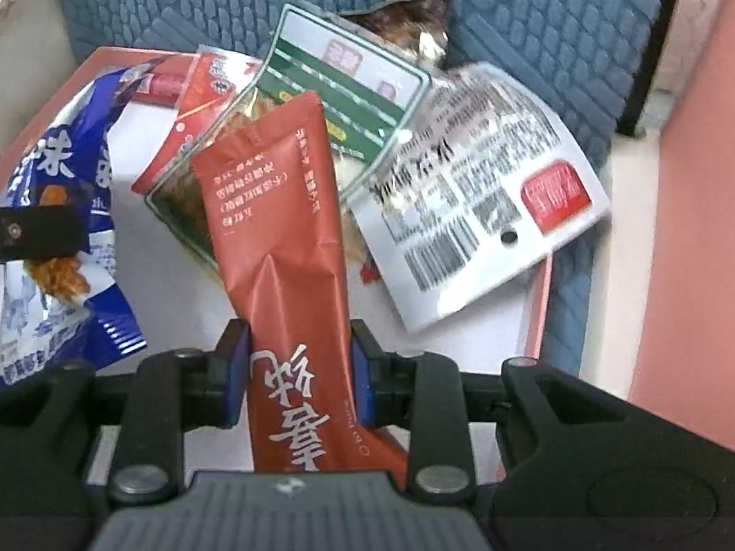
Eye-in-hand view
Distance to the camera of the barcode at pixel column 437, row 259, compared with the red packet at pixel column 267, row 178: farther.
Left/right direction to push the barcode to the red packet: left.
